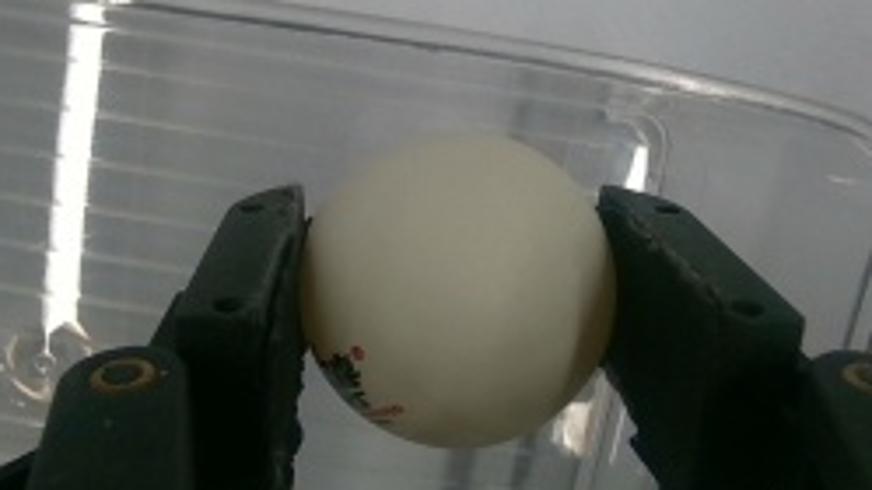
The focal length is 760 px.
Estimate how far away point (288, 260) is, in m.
0.084
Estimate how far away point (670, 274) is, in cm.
7.5
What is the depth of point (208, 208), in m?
0.171
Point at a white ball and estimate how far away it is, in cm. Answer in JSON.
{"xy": [460, 292], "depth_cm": 7.1}
